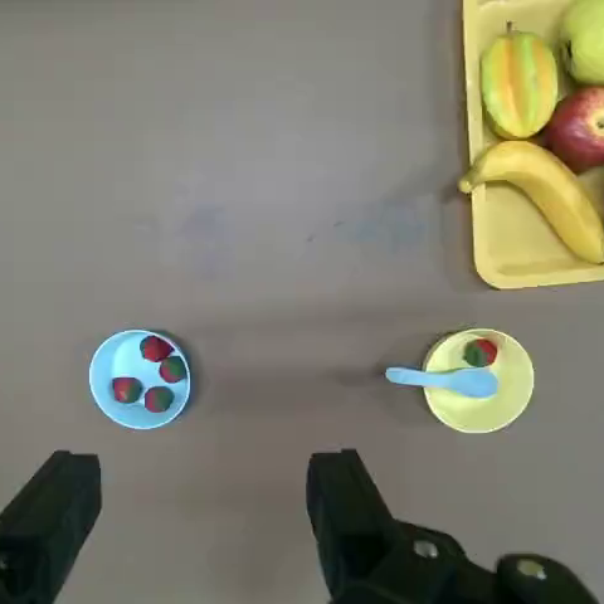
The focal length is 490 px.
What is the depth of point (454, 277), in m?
0.567
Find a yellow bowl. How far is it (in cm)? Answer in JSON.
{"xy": [475, 415], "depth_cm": 55.9}
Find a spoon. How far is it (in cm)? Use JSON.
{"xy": [468, 383], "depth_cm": 55.2}
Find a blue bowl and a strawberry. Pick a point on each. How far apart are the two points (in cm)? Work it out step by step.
Blue bowl: pixel (116, 359), depth ≈ 59.6 cm
Strawberry: pixel (155, 349), depth ≈ 57.3 cm
Offset across the image ≈ 5.4 cm
Depth offset = 59.6 - 57.3 = 2.3 cm
Straight-line distance = √(offset across the image² + depth offset²) = √(5.4² + 2.3²) = 5.9 cm
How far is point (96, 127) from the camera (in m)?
0.572
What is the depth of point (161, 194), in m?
0.578
